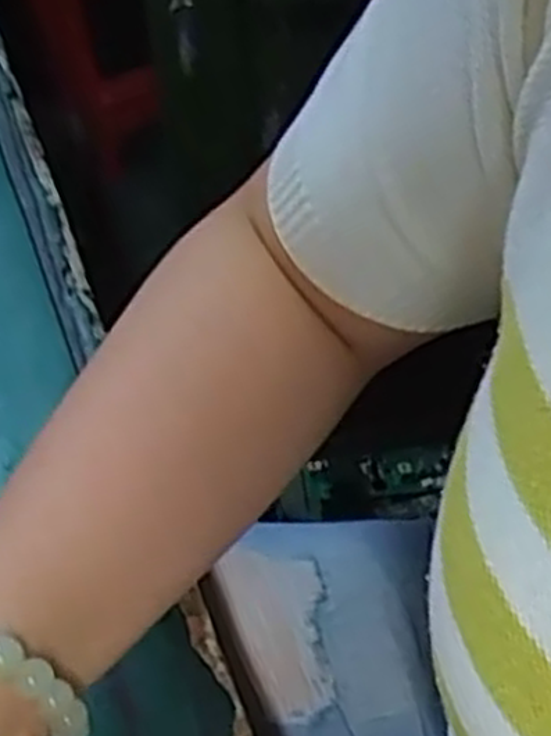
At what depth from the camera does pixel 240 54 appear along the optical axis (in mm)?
483

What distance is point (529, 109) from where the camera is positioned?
0.799 ft

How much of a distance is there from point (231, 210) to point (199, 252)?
0.021m

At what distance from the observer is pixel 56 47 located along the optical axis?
127.0cm

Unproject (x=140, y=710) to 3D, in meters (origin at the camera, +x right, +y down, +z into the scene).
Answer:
(-0.051, 0.129, 0.392)

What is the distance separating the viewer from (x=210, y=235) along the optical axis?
1.327 ft

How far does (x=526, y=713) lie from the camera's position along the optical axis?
0.770 ft

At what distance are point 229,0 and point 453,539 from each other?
0.283 metres

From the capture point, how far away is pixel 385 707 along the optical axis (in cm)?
50.5

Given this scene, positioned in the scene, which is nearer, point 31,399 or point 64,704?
point 64,704

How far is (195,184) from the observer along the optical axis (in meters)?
1.459

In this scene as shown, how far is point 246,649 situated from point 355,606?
0.061 m

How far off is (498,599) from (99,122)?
132.8 cm

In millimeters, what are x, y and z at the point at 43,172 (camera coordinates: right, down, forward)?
(-126, -105, 597)

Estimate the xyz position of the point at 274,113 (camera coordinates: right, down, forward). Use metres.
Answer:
(-0.001, -0.123, 0.539)

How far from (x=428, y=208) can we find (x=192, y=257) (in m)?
0.119

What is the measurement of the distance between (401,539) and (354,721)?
106mm

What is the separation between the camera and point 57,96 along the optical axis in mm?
1387

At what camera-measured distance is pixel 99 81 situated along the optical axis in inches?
54.76
